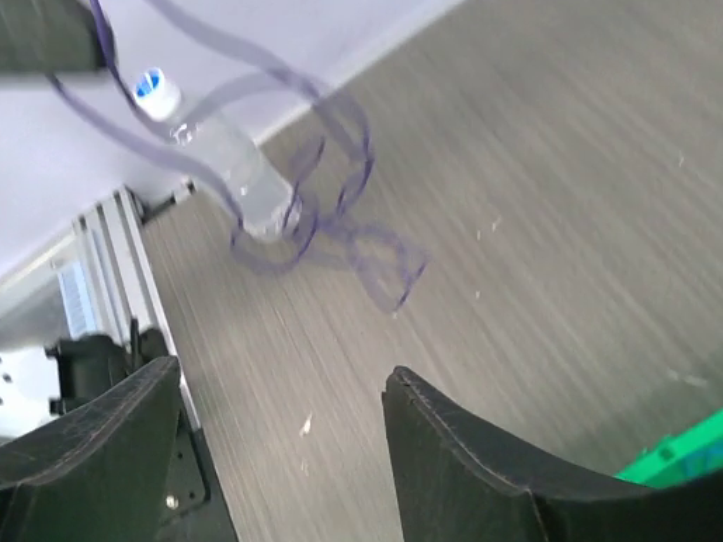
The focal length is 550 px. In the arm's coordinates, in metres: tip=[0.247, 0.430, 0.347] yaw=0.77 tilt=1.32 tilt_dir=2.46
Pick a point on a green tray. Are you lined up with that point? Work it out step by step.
Green tray: pixel (685, 455)
Going straight down, the gripper lands at: (461, 488)
Offset right in the picture ≈ 0.136 m
Offset up in the picture ≈ 0.006 m
Picture right, in the arm's axes = (cos(yaw), sin(yaw)) = (cos(0.77), sin(0.77)) = (0.718, 0.696)
Picture up, in the arm's axes = (-sin(yaw), cos(yaw)) = (-0.696, 0.718)
Move = offset right * picture right + offset up * picture up = 0.136 * (0.718, 0.696) + 0.006 * (-0.696, 0.718) = (0.093, 0.099) m
Goal = tip + move = (0.247, 0.430) + (0.093, 0.099) = (0.340, 0.529) m
Distance to move = sqrt(0.093^2 + 0.099^2) = 0.136 m
Lined up (within 0.02 m)? 0.136 >= 0.02, so no
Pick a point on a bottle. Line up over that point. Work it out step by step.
Bottle: pixel (214, 142)
Going straight down, the gripper lands at: (461, 488)
Offset right in the picture ≈ -0.147 m
Offset up in the picture ≈ 0.265 m
Picture right, in the arm's axes = (cos(yaw), sin(yaw)) = (cos(0.77), sin(0.77)) = (0.718, 0.696)
Picture up, in the arm's axes = (-sin(yaw), cos(yaw)) = (-0.696, 0.718)
Move = offset right * picture right + offset up * picture up = -0.147 * (0.718, 0.696) + 0.265 * (-0.696, 0.718) = (-0.290, 0.088) m
Goal = tip + move = (0.247, 0.430) + (-0.290, 0.088) = (-0.043, 0.518) m
Distance to move = sqrt((-0.290)^2 + 0.088^2) = 0.303 m
Lined up before moving (within 0.02 m)? 0.303 >= 0.02, so no
